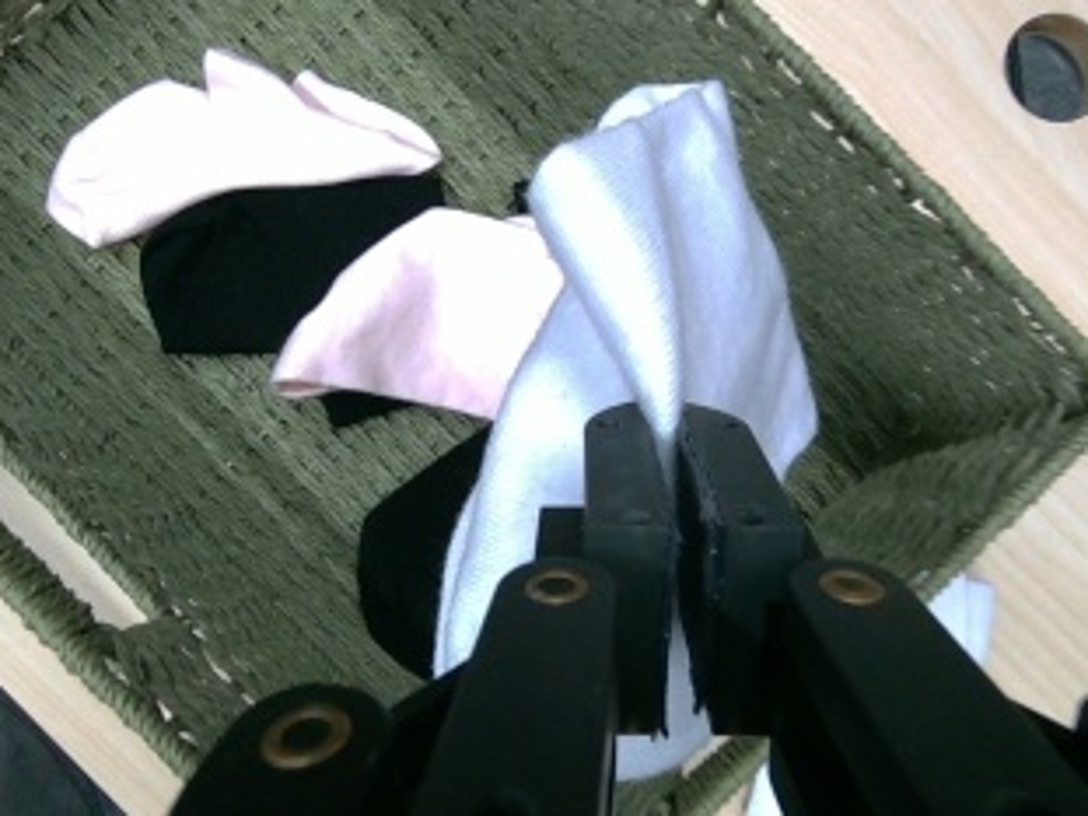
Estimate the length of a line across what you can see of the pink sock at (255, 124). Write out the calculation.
Physical size ~ 12.9 cm
Edge pixels: (53, 172), (370, 98)
Size in pixels = sqrt((370 - 53)**2 + (172 - 98)**2) = 326 px
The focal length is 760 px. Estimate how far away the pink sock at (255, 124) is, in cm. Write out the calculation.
Distance = focal length * physical size / size in pixels = 760 * 12.9 / 326 = 30.1 cm
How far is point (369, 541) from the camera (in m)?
0.31
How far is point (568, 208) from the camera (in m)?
0.11
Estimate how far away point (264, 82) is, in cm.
29.7
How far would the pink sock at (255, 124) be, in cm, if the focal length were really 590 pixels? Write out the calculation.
Distance = focal length * physical size / size in pixels = 590 * 12.9 / 326 = 23.3 cm
